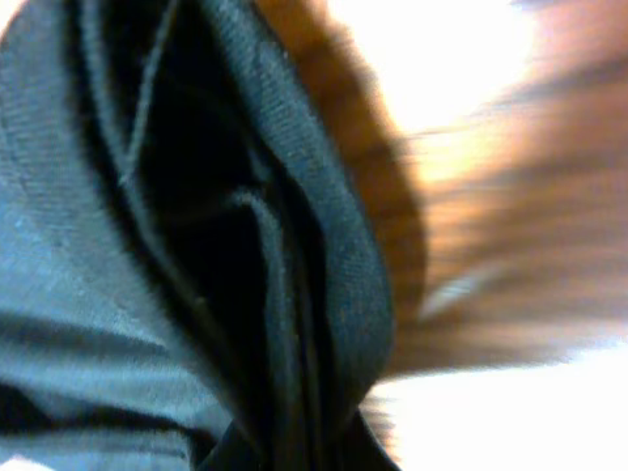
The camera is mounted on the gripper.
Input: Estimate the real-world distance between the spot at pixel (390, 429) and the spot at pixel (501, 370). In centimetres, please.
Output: They're about 3.6 centimetres apart.
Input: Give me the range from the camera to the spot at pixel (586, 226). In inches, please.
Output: I'd say 2.2 inches.
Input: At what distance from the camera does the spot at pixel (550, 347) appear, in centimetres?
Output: That's 6.8 centimetres.
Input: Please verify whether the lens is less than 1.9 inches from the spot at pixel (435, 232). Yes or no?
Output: No.
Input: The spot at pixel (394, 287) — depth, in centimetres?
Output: About 7.4 centimetres from the camera.
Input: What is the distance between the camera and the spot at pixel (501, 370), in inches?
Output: About 3.0 inches from the camera.
